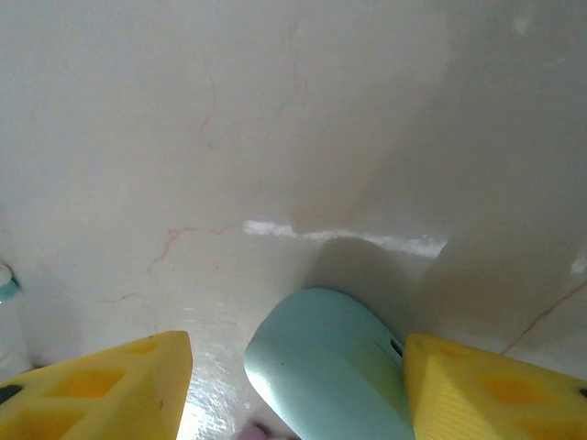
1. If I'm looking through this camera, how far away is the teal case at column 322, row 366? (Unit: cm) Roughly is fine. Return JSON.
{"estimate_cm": 8}
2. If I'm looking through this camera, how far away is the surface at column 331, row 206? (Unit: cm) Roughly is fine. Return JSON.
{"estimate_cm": 9}
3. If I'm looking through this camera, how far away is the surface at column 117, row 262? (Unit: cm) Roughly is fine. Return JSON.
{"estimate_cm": 15}
